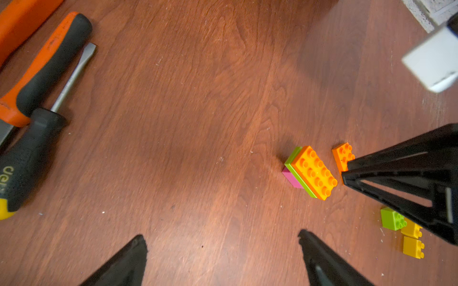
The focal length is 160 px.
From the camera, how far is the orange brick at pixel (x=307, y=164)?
205 mm
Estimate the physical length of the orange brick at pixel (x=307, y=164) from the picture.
67 mm
